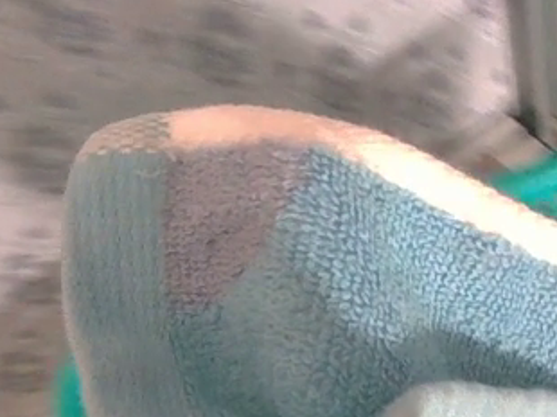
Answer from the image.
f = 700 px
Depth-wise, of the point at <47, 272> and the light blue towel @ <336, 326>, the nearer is the light blue towel @ <336, 326>.
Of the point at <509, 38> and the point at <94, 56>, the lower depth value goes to the point at <94, 56>.
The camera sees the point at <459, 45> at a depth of 483 mm.
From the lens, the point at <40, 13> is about 353 mm away.
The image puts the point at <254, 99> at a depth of 438 mm.
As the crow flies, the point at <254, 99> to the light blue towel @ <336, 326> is 340 mm.
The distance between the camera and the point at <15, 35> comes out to 355 mm.
